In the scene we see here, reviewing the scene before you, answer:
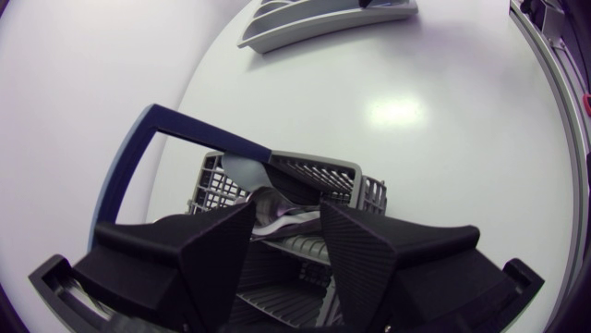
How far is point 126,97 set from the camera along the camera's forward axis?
18.67 inches

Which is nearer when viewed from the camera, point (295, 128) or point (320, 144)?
point (320, 144)

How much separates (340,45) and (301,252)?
0.32 meters

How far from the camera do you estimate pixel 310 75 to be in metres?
0.33

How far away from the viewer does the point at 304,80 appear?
0.33 meters

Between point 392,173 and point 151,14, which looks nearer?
point 392,173

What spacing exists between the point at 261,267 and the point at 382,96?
0.786 ft

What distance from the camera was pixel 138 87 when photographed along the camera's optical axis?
502mm

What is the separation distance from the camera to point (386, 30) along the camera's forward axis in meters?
0.27

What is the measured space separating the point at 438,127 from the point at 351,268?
0.21 meters

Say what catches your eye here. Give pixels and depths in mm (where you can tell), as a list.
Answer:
- blue handle [129,171]: 74 mm
- basket [319,170]

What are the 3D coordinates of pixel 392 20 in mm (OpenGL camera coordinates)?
(180, 220, -272)

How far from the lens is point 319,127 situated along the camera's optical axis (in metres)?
0.28

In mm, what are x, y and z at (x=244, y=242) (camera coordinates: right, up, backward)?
(-19, -42, -87)

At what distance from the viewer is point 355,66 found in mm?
283

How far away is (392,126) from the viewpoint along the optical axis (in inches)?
8.77

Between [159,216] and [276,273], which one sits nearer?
[276,273]
